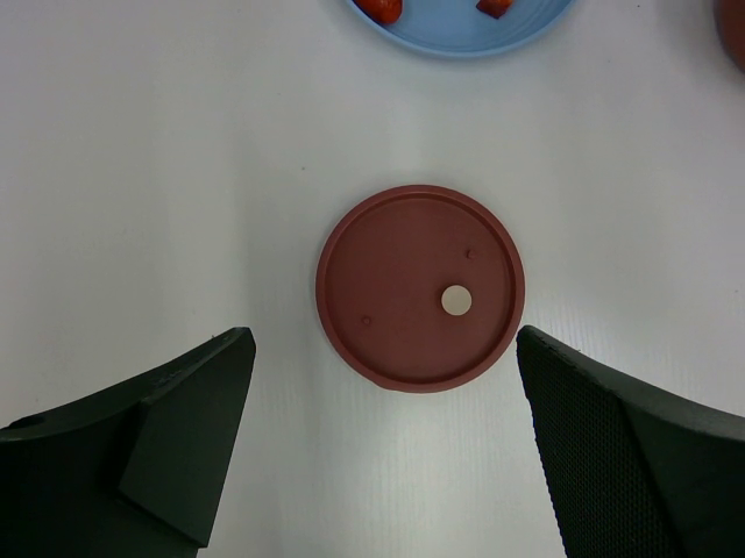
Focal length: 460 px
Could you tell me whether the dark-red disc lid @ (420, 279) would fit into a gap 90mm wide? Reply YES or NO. NO
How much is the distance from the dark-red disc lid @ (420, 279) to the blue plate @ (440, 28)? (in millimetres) 189mm
